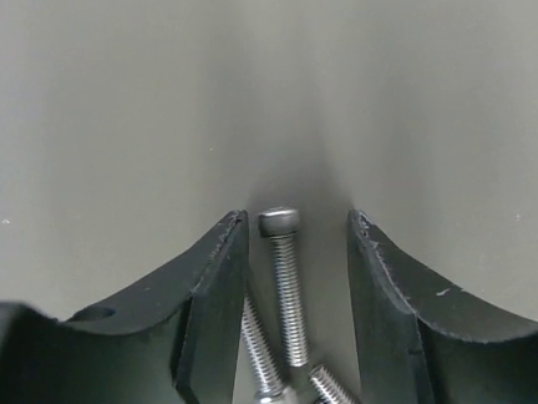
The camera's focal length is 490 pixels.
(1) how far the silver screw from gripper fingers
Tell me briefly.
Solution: Straight-line range from the fingertips to the silver screw: 0.8 inches.
